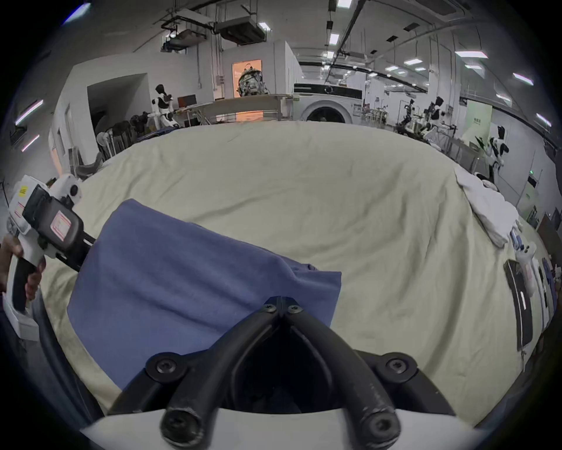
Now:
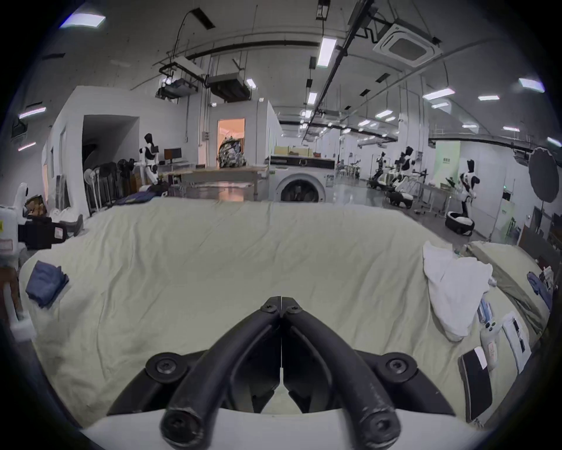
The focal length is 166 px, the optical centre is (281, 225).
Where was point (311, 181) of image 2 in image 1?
[338, 109]
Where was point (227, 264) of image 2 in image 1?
[258, 149]
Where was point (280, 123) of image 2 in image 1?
[300, 64]
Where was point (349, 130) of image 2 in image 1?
[376, 74]
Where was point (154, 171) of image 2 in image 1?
[170, 119]
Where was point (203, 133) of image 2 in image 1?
[218, 77]
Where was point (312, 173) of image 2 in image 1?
[338, 101]
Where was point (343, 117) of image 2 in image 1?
[368, 60]
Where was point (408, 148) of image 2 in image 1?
[438, 98]
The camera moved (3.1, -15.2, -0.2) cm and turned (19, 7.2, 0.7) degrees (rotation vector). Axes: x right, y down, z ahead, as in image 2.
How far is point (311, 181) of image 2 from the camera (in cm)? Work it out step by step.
Match in image 1: (338, 109)
Lens distortion: too large to triangulate
Depth by eye ≈ 142.3 cm
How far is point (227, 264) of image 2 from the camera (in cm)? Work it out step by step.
Match in image 1: (258, 149)
Lens distortion: too large to triangulate
Depth by eye ≈ 40.0 cm
